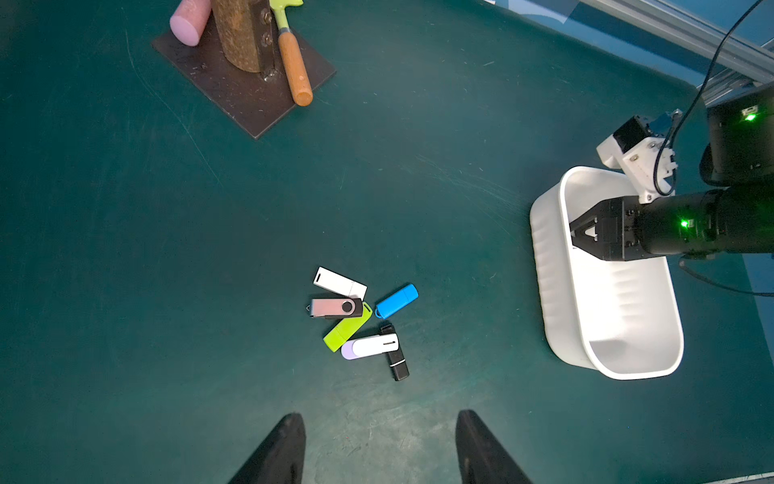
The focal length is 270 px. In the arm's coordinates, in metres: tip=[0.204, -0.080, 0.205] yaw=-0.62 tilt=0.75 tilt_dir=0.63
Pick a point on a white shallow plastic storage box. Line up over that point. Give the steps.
White shallow plastic storage box: pixel (611, 316)
Where the gripper would land: (330, 350)
Gap right in the image ≈ 0.395 m
Gap up in the image ≈ 0.030 m
Image right, in the arm's axes = (cos(yaw), sin(yaw)) = (cos(-0.62), sin(-0.62)) = (0.814, -0.581)
Image up, in the arm's axes = (-sin(yaw), cos(yaw)) = (0.581, 0.814)
Move = gap right · image right + gap up · image up = 0.395 · (0.814, -0.581) + 0.030 · (0.581, 0.814) = (0.339, -0.205) m
Target = tip + move = (0.204, -0.080) + (0.339, -0.205) = (0.543, -0.285) m
Distance to move = √(0.339² + (-0.205)²) = 0.396 m
Lined up to begin with (within 0.02 m)? 0.396 ≥ 0.02, so no
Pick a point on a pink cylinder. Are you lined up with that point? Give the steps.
Pink cylinder: pixel (189, 17)
Where the gripper would land: (330, 350)
Gap right in the image ≈ -0.156 m
Gap up in the image ≈ 0.306 m
Image right, in the arm's axes = (cos(yaw), sin(yaw)) = (cos(-0.62), sin(-0.62)) = (0.814, -0.581)
Image up, in the arm's axes = (-sin(yaw), cos(yaw)) = (0.581, 0.814)
Move = gap right · image right + gap up · image up = -0.156 · (0.814, -0.581) + 0.306 · (0.581, 0.814) = (0.051, 0.340) m
Target = tip + move = (0.204, -0.080) + (0.051, 0.340) = (0.255, 0.260) m
Distance to move = √(0.051² + 0.340²) = 0.344 m
Lined up (within 0.02 m)? 0.344 ≥ 0.02, so no
